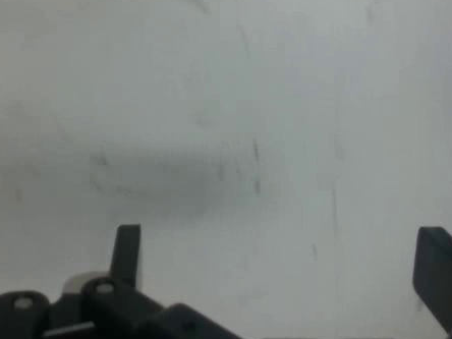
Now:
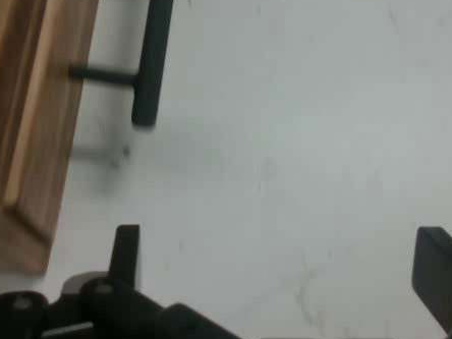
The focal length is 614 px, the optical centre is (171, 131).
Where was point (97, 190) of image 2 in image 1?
out of view
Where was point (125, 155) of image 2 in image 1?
out of view
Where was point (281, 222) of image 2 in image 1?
out of view
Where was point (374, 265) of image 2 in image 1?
out of view
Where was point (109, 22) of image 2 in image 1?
out of view
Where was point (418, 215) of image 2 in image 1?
out of view
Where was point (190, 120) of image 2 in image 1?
out of view
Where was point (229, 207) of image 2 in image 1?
out of view
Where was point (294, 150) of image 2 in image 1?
out of view
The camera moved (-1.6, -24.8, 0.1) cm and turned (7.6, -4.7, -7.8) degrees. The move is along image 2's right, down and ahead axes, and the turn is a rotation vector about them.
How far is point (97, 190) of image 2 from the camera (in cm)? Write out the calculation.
Match in image 1: out of view, so can't triangulate
Depth by eye ≈ 41.0 cm
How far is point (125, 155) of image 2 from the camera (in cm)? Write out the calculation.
Match in image 1: out of view, so can't triangulate
Depth by eye ≈ 41.8 cm
